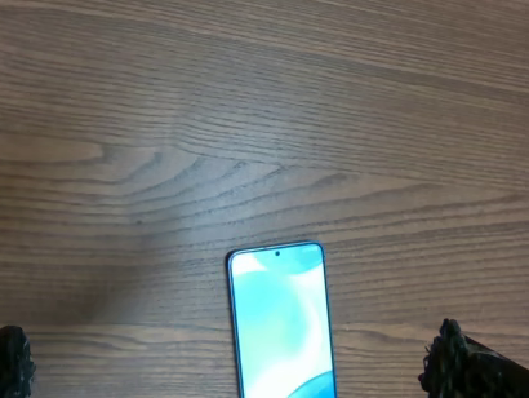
Q: lateral offset of the phone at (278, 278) from the end effector's fingertips. Measure in mm. No need to be exact. Digits only. Use signs: + is right. Answer: 31
Going 400 millimeters along the direction the fingers point: short of the phone still? (Y/N) Answer: N
